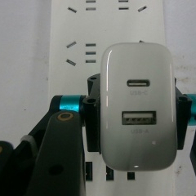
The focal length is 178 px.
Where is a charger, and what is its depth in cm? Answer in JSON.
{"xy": [139, 106], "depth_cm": 8.1}
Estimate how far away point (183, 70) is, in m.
0.16
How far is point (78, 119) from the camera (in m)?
0.07
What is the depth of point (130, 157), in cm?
8.0
